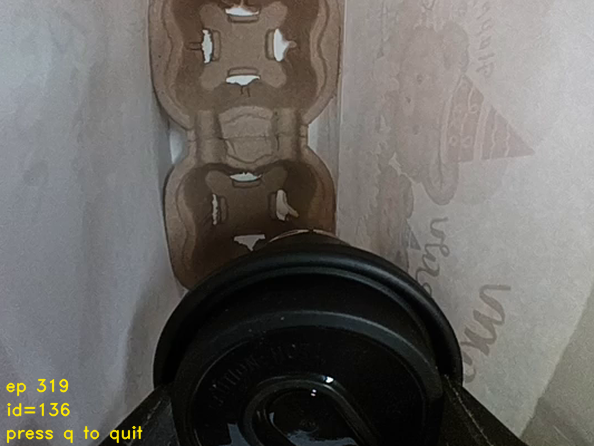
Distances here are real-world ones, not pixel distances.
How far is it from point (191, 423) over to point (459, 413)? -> Roughly 0.065m in a straight line.
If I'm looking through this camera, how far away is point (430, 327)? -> Roughly 0.092m from the viewpoint.
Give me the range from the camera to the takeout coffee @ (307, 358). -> Roughly 0.081m.
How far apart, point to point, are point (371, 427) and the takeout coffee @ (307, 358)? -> Roughly 0.026m.
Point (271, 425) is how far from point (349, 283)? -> About 0.040m.
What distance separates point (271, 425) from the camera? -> 0.085m.
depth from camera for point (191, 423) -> Close to 0.084m.
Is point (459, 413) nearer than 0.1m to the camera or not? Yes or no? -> yes
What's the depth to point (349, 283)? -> 0.090m, roughly.
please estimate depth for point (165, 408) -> Maybe 0.084m.
